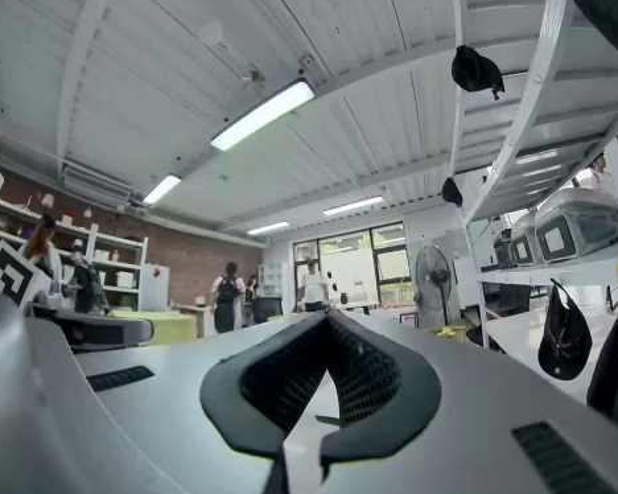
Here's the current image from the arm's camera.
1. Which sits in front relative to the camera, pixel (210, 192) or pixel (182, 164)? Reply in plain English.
That's pixel (182, 164).
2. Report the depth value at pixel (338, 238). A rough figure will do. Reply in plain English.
5.6 m, roughly.
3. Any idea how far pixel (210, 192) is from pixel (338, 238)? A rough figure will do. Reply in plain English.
They're about 3.5 m apart.
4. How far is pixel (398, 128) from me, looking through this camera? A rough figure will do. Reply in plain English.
About 2.1 m.
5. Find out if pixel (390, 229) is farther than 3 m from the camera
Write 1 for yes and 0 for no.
1
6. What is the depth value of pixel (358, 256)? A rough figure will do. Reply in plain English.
Close to 5.3 m.
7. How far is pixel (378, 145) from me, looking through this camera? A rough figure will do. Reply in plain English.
About 2.5 m.
